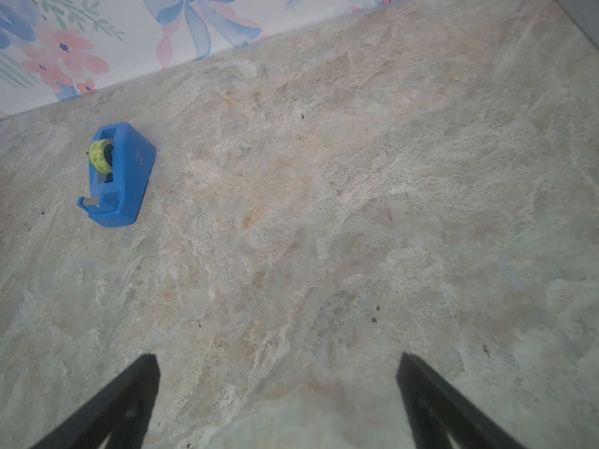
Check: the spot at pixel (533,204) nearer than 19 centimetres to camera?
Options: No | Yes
No
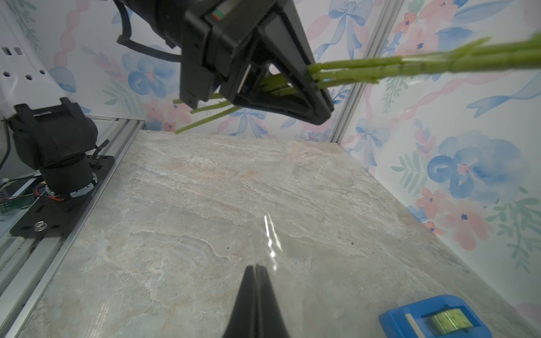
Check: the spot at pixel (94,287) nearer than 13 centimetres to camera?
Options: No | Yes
No
